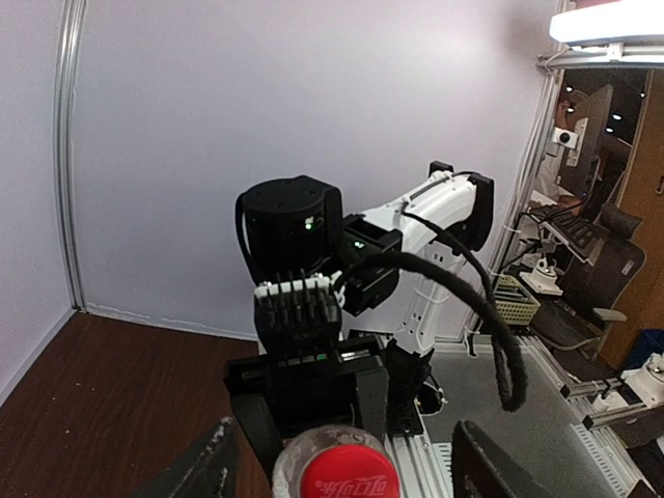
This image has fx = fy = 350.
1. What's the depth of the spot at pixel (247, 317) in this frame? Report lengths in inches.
About 30.8 in from the camera.
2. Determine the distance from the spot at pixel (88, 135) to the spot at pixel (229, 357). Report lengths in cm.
Roughly 56.7 cm.
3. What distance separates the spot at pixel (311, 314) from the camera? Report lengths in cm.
Somewhere near 14.0 cm.
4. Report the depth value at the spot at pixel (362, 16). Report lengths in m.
0.548 m from the camera.
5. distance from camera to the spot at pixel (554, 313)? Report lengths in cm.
180.1 cm.
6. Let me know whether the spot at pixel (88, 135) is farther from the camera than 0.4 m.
Yes.
